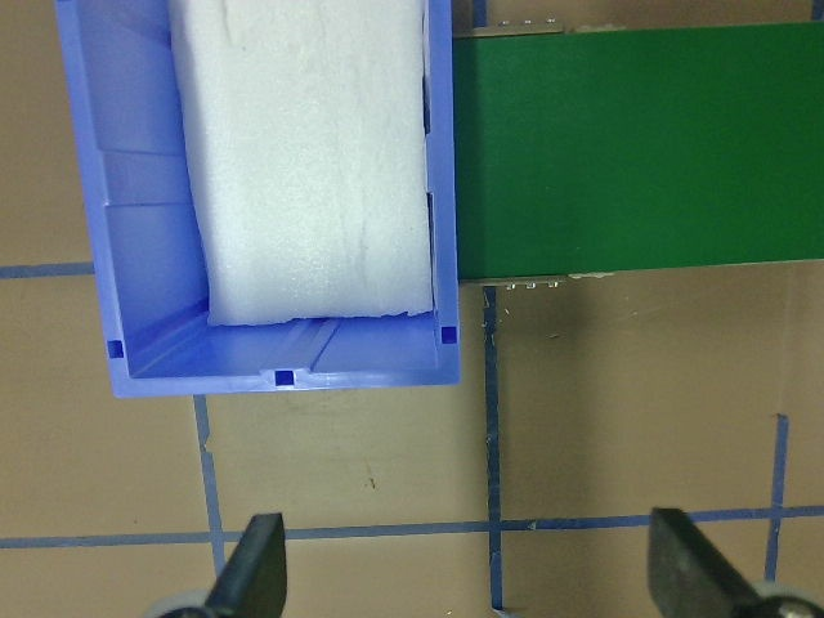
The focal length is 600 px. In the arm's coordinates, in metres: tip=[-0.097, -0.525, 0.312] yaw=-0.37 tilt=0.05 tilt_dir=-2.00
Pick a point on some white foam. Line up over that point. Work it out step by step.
White foam: at (301, 93)
Going straight down, the gripper lands at: (440, 361)
Error right in the picture ≈ -0.089 m
Error up in the picture ≈ 0.167 m
Picture right, in the arm's axes = (cos(yaw), sin(yaw)) = (cos(-0.37), sin(-0.37)) = (0.932, -0.362)
Picture up, in the arm's axes = (-sin(yaw), cos(yaw)) = (0.362, 0.932)
Move = error right * picture right + error up * picture up = -0.089 * (0.932, -0.362) + 0.167 * (0.362, 0.932) = (-0.022, 0.188) m
Target = tip + move = (-0.097, -0.525) + (-0.022, 0.188) = (-0.119, -0.337) m
Distance to move = sqrt((-0.022)^2 + 0.188^2) = 0.189 m
Lined up already (within 0.02 m)? 0.189 >= 0.02, so no
